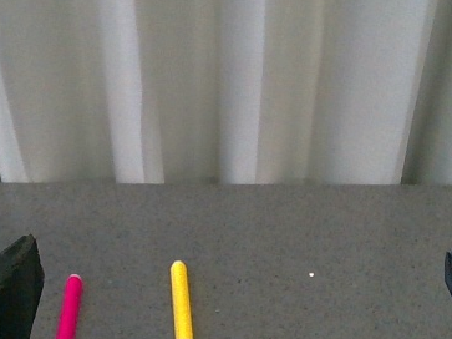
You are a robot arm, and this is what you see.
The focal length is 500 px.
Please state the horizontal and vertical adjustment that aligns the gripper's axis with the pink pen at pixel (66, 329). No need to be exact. Left 12 cm, then down 29 cm.
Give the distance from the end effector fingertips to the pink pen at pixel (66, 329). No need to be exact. 38 cm.
